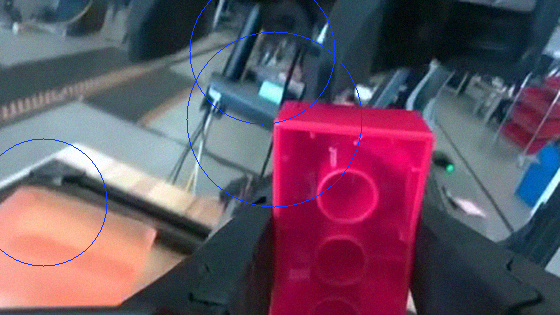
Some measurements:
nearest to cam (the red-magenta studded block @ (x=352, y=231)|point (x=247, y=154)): the red-magenta studded block @ (x=352, y=231)
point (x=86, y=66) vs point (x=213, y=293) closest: point (x=213, y=293)
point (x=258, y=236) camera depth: 3.3 inches
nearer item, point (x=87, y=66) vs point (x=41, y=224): point (x=41, y=224)
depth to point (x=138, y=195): 30.3 inches
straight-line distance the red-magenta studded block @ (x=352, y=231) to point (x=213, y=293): 1.6 inches
